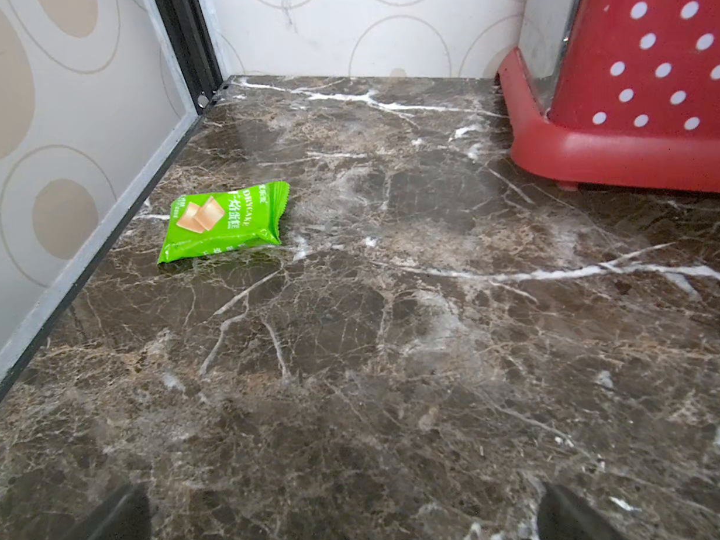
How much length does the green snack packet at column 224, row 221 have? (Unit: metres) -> It's 0.077 m long.
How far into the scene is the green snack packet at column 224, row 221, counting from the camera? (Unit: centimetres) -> Roughly 24.5 cm.
